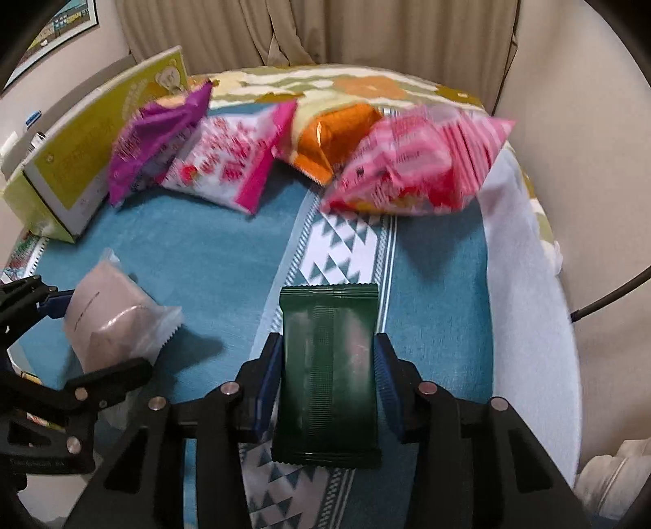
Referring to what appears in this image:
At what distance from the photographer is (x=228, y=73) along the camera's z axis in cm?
79.9

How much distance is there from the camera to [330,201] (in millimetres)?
172

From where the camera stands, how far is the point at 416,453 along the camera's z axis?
101 millimetres

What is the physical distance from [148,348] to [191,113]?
18.2cm

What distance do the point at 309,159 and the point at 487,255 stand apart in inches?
5.91

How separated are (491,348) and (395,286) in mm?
75

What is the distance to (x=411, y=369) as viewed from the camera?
90 mm

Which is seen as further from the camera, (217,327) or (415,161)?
(217,327)

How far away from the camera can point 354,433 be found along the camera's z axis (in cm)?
9.2

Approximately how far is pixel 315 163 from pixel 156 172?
0.148 meters

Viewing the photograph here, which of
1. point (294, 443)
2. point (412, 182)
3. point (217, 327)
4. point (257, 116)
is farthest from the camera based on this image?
point (257, 116)

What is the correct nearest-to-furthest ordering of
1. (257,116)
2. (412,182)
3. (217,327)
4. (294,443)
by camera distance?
(294,443) → (412,182) → (217,327) → (257,116)

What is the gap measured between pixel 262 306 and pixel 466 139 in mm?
157

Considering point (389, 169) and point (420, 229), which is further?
point (420, 229)

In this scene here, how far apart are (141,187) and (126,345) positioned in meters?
0.184

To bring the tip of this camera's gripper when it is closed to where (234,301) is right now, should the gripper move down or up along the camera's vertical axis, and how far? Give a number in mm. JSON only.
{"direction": "up", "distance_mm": 22}

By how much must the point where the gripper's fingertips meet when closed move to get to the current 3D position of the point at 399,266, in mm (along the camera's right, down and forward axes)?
(46, -44, 25)

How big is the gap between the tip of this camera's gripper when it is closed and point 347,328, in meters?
0.022

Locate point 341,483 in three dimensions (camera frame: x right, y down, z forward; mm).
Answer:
(8, 106, 97)

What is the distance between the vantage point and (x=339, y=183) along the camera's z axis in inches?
6.37

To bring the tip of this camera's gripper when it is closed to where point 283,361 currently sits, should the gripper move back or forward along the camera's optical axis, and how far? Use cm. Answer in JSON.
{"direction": "back", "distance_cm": 2.1}

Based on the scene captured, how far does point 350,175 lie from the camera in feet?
0.492

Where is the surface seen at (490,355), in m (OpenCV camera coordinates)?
(0.101, 0.047, 0.123)

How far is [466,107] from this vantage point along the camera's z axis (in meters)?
0.652

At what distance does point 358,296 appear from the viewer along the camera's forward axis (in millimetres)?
119

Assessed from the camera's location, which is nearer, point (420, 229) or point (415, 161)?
point (415, 161)

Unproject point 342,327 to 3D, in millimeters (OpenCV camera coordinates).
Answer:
(8, 23, 114)
